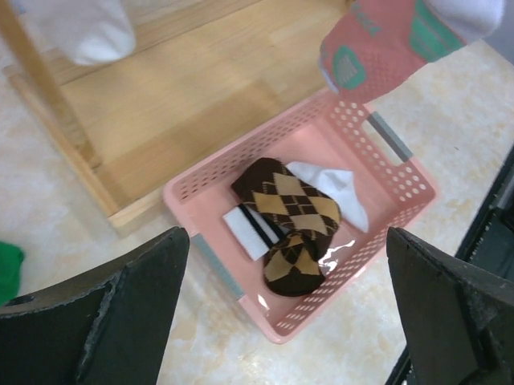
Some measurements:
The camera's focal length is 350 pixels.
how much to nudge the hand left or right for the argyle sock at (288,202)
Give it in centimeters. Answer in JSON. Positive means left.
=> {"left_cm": -0.3}
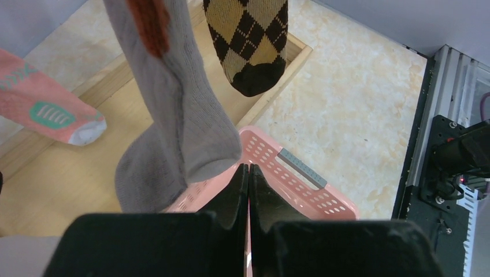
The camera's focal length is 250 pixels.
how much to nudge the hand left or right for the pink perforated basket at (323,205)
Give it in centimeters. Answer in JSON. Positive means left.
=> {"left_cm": -11.6}
